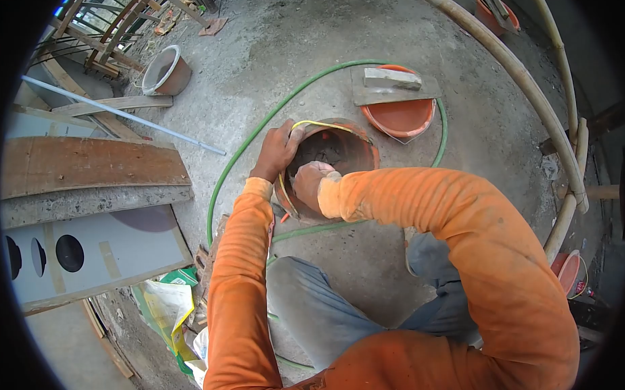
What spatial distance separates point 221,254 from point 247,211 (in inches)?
3.65

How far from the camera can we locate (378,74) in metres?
0.485

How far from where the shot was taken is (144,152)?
0.640 m

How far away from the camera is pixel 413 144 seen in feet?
2.245

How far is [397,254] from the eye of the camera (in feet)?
2.271

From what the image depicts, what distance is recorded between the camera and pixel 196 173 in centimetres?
84.3

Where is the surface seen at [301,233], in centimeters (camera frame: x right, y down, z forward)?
(-4.1, 13.8, 74.6)

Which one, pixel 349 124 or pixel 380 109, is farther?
pixel 380 109

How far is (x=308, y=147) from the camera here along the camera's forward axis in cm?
64.9

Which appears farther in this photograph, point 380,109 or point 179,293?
point 179,293

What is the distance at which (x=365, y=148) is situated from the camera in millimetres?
562

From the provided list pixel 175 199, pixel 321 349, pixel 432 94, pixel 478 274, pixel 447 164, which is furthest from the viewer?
pixel 175 199

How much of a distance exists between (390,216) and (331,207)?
0.103 metres

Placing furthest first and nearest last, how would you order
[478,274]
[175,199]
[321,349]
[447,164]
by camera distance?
[175,199] > [447,164] > [321,349] > [478,274]

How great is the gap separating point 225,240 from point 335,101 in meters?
0.634

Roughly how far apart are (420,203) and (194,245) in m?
0.950

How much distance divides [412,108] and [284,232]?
0.614 m

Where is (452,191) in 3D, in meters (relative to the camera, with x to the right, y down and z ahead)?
(0.160, -0.004, 0.199)

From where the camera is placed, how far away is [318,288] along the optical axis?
49.5 cm

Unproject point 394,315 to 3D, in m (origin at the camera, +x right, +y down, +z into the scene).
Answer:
(0.331, 0.498, 0.700)

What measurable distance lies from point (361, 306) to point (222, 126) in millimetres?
948

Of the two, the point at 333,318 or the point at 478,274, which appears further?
the point at 333,318

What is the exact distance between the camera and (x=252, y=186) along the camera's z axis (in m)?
0.396
